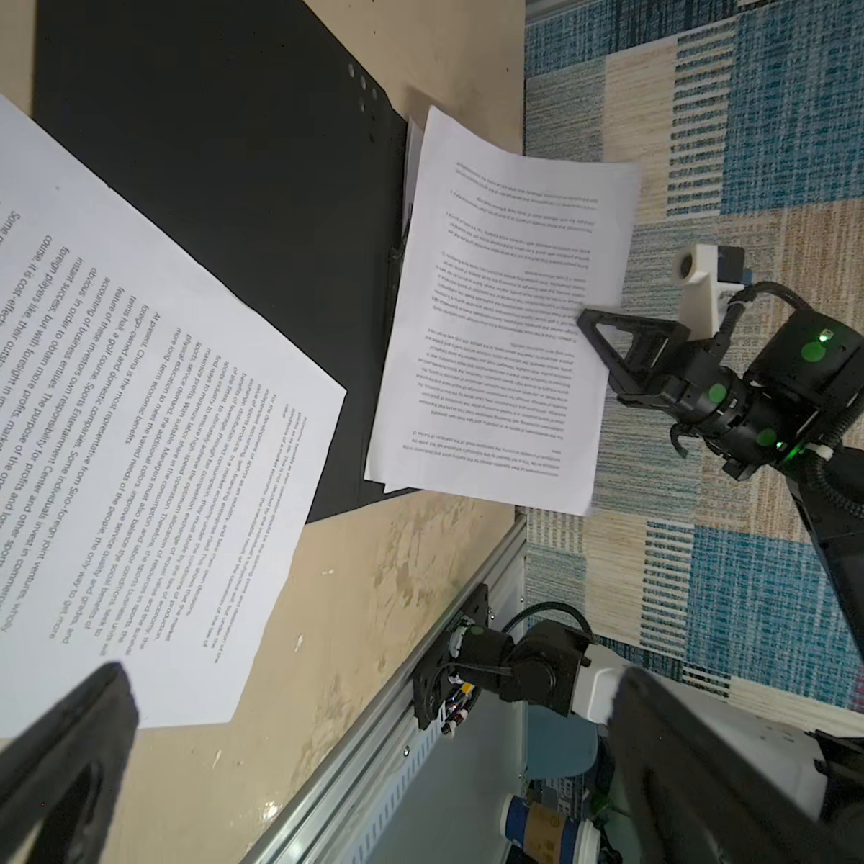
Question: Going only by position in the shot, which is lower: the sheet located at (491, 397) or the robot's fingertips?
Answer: The robot's fingertips

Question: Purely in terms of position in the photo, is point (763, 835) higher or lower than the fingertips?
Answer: Lower

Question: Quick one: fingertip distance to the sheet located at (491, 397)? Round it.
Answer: Roughly 0.36 m

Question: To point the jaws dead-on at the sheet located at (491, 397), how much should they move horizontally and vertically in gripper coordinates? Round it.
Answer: Right 0.10 m / down 0.09 m

